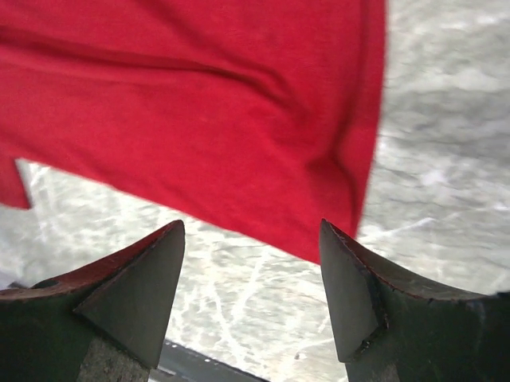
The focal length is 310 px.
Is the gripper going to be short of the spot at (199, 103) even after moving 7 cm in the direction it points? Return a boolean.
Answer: True
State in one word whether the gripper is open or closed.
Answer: Open
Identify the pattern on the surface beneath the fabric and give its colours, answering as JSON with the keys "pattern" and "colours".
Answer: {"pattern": "mottled, marble-like", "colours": ["grey", "white"]}
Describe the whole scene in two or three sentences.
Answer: A large piece of red fabric lies with a few wrinkles across a grey and white mottled surface. Two black gripper fingers reach in from the bottom corners, with a gap between them. A dark strip is visible beyond the edge of the surface near the bottom left.
